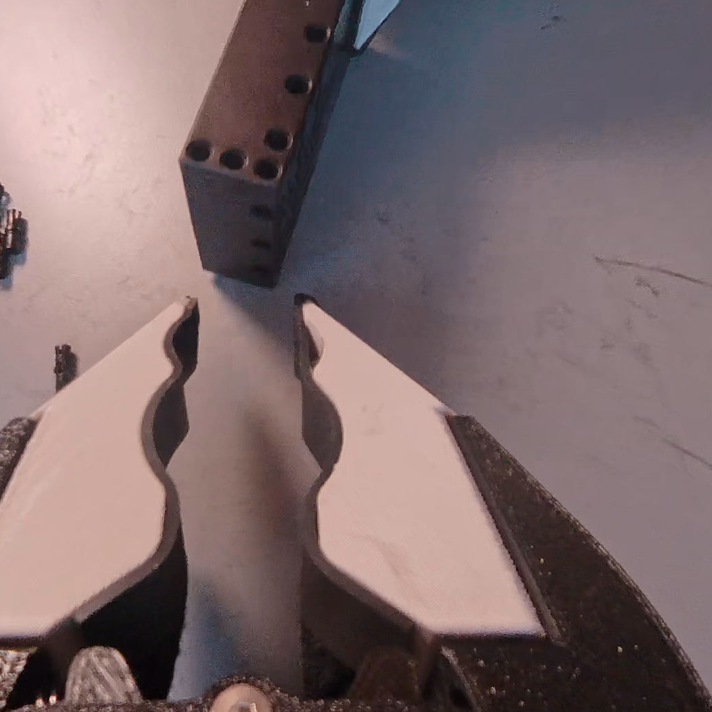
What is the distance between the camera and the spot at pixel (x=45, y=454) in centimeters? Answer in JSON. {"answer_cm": 8}
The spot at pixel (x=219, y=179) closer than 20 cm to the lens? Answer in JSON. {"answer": true}
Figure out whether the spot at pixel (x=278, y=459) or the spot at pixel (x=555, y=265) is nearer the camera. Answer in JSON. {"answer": "spot at pixel (x=278, y=459)"}
